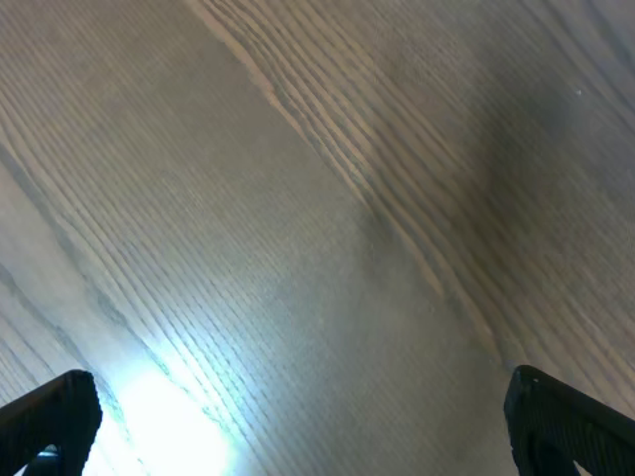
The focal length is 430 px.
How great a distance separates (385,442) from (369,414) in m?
0.02

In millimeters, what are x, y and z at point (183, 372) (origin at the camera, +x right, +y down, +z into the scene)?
(-99, 99, 311)

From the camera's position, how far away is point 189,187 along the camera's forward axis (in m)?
0.32

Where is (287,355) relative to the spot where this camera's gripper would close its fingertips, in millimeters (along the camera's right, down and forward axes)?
(-15, 52, 219)

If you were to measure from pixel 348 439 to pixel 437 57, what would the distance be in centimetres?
29.5

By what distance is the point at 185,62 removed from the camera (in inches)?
13.03

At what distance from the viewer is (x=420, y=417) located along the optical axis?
1.029ft

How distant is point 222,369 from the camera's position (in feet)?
1.02

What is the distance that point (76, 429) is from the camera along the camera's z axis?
0.08 meters

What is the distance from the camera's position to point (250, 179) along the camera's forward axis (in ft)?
1.06

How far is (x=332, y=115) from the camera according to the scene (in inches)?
13.04

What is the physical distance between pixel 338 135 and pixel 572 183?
0.588 ft

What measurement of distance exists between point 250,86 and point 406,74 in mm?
121

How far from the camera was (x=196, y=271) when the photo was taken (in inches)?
12.49

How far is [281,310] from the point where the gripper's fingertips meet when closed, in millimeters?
224

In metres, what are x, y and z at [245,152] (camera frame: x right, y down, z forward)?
(-0.056, -0.065, 0.326)

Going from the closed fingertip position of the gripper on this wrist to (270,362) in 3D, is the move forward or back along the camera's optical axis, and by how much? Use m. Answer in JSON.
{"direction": "forward", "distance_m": 0.218}

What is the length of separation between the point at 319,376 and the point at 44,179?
25.9 centimetres

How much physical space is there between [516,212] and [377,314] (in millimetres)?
129

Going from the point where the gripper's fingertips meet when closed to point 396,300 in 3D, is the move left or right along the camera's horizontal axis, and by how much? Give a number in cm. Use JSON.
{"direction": "right", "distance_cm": 6.4}

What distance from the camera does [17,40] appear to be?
0.33m

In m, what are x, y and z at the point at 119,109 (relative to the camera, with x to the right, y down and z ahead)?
(-0.155, -0.101, 0.326)
